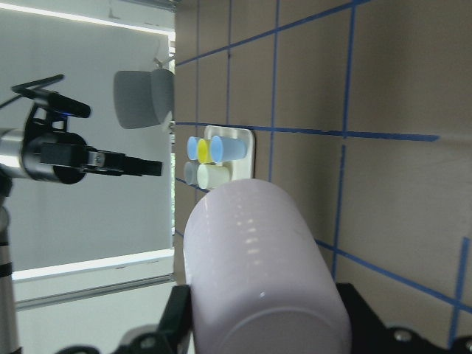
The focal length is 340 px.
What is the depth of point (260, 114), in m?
0.915
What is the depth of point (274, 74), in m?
0.855
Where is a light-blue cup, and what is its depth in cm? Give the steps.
Position in the image: (225, 149)
Edges: (210, 149), (246, 149)
Span in pixels = 246 - 210 = 36 px
True span ≈ 10.6 cm
Distance from the camera = focal length × true span / span in pixels = 340 × 10.6 / 36 = 100.1 cm
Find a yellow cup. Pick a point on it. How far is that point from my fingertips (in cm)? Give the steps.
Where the fingertips would meet: pixel (262, 300), depth ≈ 16.0 cm
Yellow cup: pixel (203, 155), depth ≈ 105.2 cm
Forward = object depth - fingertip depth = 105.2 - 16.0 = 89.2 cm
Right of the fingertips ≈ -11.5 cm
Down from the fingertips ≈ -12.5 cm
Straight-line distance = √(forward² + right² + down²) = √(89.2² + (-11.5)² + (-12.5)²) = 90.8 cm
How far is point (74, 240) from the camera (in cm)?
222.0
